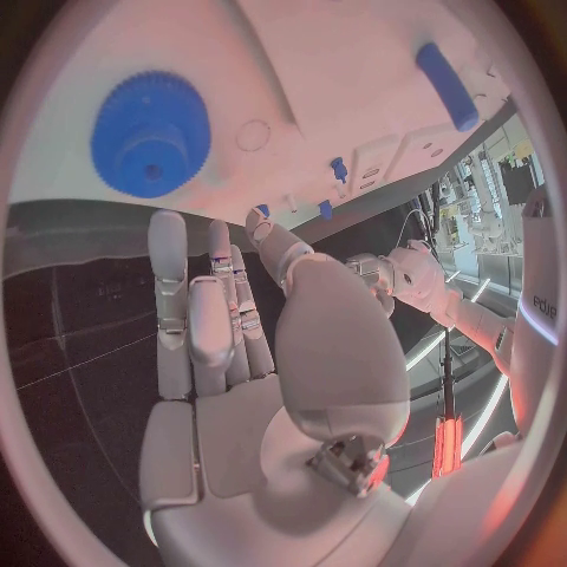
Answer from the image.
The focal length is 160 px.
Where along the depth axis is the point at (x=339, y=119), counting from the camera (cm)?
approx. 7.9 cm

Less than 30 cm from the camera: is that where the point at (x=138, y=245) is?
yes

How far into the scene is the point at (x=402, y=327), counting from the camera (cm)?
approx. 107.3 cm

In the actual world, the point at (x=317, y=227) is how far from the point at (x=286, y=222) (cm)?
approx. 17.5 cm

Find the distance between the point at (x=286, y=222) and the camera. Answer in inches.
approx. 11.3 in

